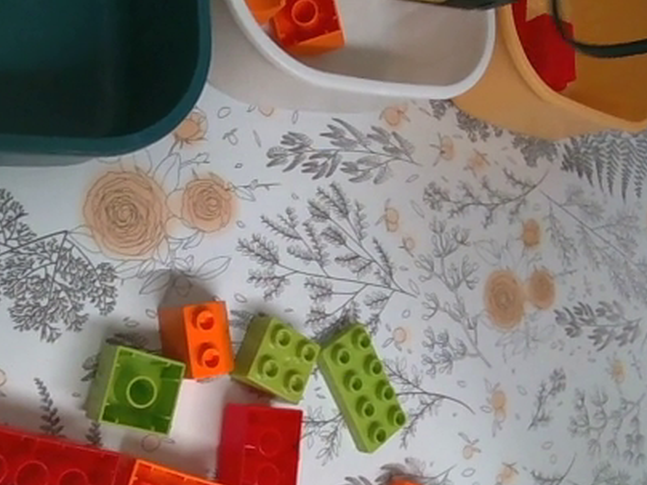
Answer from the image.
**Question:** If arms enter from the left and right edges of the photo and the nearer arm always does the grasp, should the right arm take the orange lego near [194, 330]?
a. no
b. yes
**Answer:** a.

**Question:** In standard pixel coordinates, does the light green lego near [359, 384] have a larger x-coordinate than the red lego near [258, 448]?
a. yes
b. no
**Answer:** a.

**Question:** In photo terms, if a rope tied to the orange lego near [194, 330] is pulled rightwards, does the orange lego near [194, 330] move toward the centre or away from the centre?
a. away from the centre
b. toward the centre
**Answer:** b.

**Question:** A curtain drawn sideways across the camera's view hides the red lego near [258, 448] sooner than the light green lego near [359, 384]. Was it drawn from the right or left?
a. left
b. right
**Answer:** a.

